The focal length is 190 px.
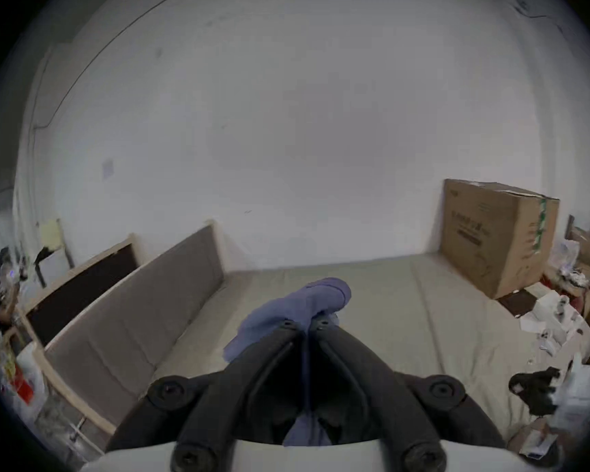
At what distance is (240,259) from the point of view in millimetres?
1290

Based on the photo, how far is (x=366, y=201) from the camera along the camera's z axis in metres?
1.080

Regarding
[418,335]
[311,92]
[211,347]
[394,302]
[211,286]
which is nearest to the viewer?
[418,335]

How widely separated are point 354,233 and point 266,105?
0.930 meters

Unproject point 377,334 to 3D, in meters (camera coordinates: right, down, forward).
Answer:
(0.307, 0.373, 0.630)

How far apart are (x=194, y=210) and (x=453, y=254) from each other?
5.627 feet

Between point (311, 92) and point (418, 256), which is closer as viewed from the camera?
point (311, 92)

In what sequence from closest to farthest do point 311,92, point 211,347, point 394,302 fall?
point 211,347 → point 394,302 → point 311,92

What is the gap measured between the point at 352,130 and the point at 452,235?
34.93 inches

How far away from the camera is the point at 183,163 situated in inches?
43.68

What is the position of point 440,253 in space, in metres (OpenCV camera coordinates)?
(0.985, 0.124, 1.073)

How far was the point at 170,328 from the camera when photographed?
68.3cm

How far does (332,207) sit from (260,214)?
1.431ft

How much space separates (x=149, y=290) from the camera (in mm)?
627

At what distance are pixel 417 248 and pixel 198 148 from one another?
1582 millimetres

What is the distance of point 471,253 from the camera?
0.755m

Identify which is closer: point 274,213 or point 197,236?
point 197,236

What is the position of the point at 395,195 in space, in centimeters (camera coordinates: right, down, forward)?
(59.9, -24.1, 104.8)

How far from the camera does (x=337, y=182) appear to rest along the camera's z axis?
41.79 inches

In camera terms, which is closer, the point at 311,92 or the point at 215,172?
the point at 311,92

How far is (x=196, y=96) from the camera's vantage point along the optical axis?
0.947 meters

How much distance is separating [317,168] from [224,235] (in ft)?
2.412

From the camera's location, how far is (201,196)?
1.173 metres
